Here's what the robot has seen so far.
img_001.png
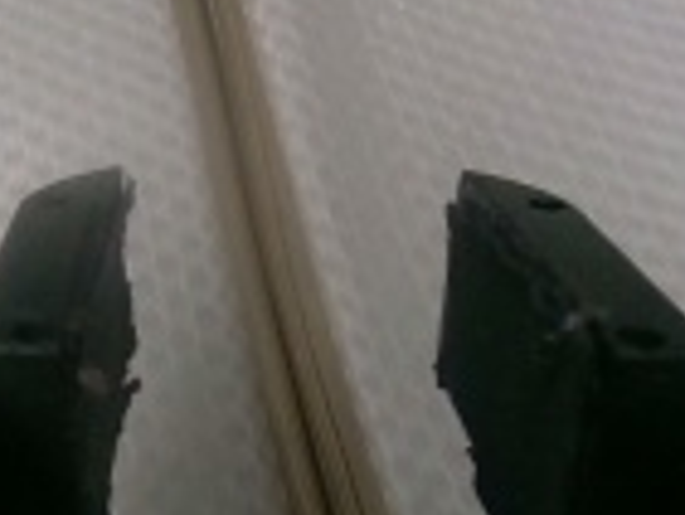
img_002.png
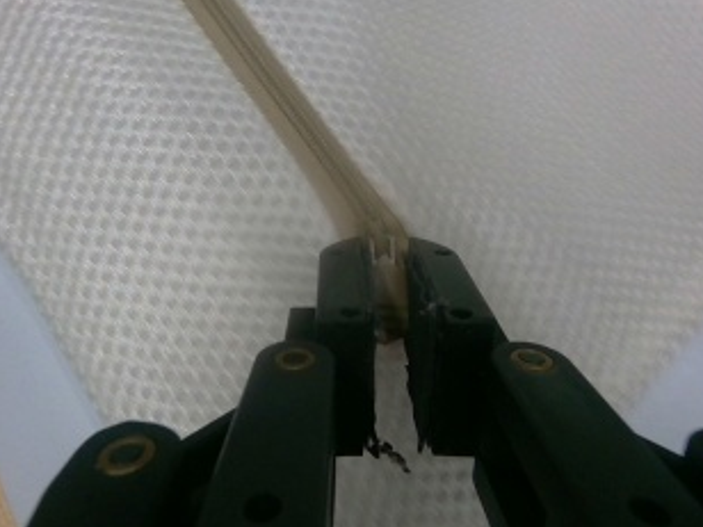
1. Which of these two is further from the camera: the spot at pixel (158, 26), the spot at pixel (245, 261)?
The spot at pixel (158, 26)
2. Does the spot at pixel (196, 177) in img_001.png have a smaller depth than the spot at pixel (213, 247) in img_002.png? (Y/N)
N
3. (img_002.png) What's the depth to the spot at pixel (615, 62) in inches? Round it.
About 6 inches
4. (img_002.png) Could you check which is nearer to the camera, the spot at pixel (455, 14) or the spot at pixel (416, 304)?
The spot at pixel (416, 304)
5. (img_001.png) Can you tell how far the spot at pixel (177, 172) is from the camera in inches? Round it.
About 6 inches
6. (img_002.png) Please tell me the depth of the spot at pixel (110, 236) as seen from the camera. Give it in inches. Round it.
About 4 inches
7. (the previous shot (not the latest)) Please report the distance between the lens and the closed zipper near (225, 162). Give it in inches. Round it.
About 6 inches
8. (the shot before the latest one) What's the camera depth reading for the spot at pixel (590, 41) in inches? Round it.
About 7 inches
